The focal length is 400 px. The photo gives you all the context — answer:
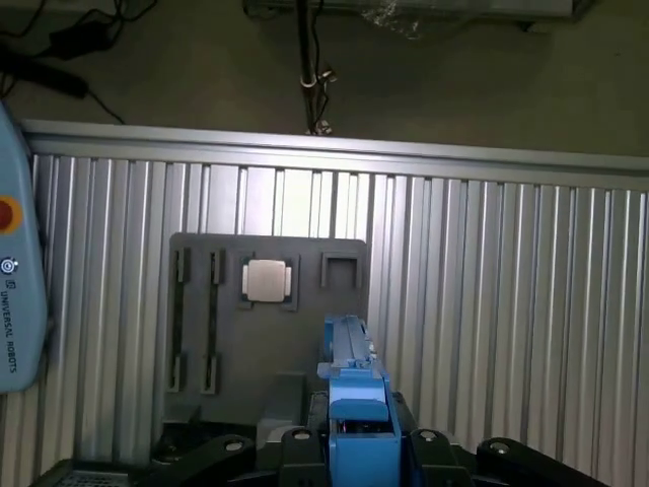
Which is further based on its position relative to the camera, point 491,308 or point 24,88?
point 24,88

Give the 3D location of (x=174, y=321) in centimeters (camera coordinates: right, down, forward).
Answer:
(-15.1, 7.4, 40.3)

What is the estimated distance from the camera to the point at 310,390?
16.19 inches

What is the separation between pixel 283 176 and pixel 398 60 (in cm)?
101.7

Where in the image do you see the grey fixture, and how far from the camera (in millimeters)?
[264,335], 413 millimeters

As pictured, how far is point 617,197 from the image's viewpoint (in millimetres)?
435

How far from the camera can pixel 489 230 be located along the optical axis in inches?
16.89

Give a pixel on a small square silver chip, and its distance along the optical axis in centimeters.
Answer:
(267, 281), 40.2 centimeters

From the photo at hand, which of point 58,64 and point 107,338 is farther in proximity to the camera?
point 58,64

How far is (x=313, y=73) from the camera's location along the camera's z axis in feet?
1.896

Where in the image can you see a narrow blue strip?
[355, 375]

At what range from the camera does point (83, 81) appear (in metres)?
1.237

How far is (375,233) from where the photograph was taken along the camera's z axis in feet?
1.393

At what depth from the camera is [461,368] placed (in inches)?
16.68

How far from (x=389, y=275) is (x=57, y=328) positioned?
0.355 metres

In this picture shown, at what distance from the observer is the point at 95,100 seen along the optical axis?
1.239 meters

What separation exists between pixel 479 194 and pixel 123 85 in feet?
4.021

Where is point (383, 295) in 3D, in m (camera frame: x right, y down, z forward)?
(0.064, 0.051, 0.427)

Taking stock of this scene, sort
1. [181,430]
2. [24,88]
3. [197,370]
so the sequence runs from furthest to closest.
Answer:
[24,88] > [197,370] > [181,430]

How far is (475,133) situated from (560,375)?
0.995m
